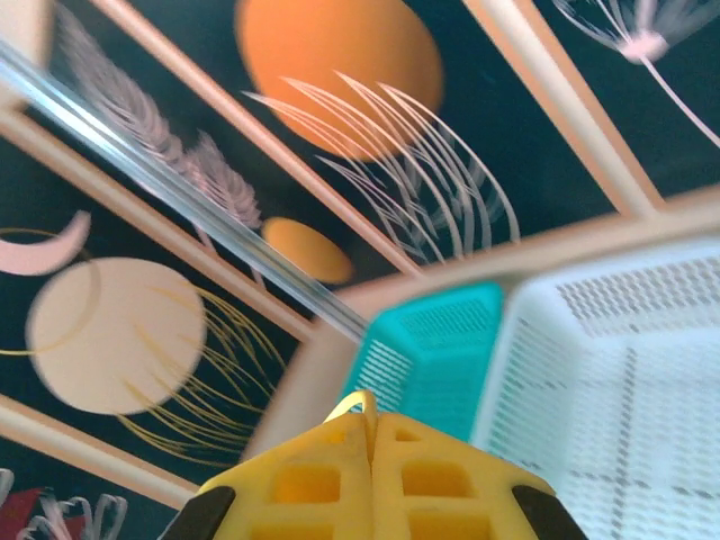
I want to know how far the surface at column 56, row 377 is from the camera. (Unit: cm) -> 64.8
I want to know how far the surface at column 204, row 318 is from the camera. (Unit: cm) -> 79.3
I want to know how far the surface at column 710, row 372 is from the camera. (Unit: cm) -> 42.2
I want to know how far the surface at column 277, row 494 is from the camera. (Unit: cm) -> 6.7
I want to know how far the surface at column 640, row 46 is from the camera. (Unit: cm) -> 34.4
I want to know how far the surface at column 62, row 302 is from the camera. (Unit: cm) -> 66.8
